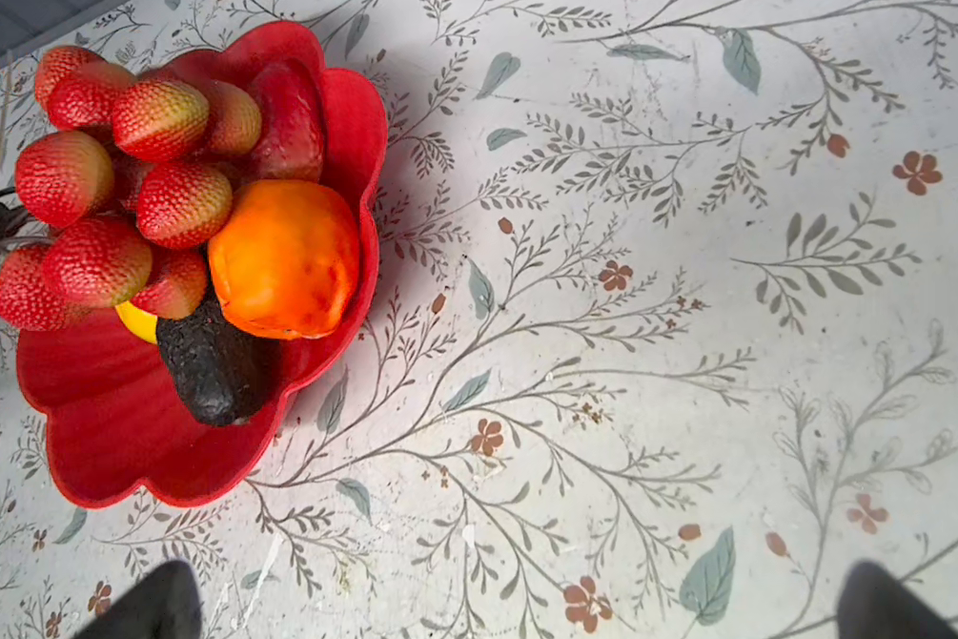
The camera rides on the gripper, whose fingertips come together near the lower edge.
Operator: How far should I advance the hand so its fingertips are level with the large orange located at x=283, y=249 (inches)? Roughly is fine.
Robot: around 8 inches
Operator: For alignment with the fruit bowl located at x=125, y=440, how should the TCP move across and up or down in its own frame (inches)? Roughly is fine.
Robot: left 9 inches, then down 6 inches
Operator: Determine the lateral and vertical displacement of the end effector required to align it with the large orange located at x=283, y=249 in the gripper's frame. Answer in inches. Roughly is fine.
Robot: left 5 inches, then down 2 inches
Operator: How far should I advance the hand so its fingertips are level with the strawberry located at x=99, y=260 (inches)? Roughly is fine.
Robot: around 7 inches
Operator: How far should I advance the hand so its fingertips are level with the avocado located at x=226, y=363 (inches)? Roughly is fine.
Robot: around 8 inches
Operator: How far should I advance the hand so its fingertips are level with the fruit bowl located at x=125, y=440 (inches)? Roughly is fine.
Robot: around 8 inches
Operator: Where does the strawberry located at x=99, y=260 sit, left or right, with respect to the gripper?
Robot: left
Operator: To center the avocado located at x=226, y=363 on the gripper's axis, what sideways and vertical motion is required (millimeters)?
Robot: left 151 millimeters, then down 104 millimeters
